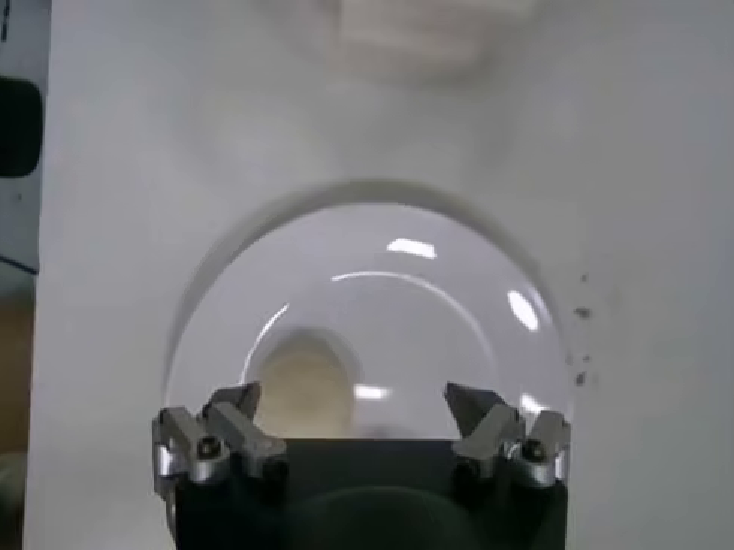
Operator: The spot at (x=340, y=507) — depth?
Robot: about 130 mm
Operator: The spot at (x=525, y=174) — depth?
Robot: about 424 mm
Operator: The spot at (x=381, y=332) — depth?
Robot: about 390 mm
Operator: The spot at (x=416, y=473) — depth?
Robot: about 149 mm
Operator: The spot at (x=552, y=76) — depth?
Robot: about 432 mm
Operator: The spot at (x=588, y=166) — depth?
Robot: about 435 mm
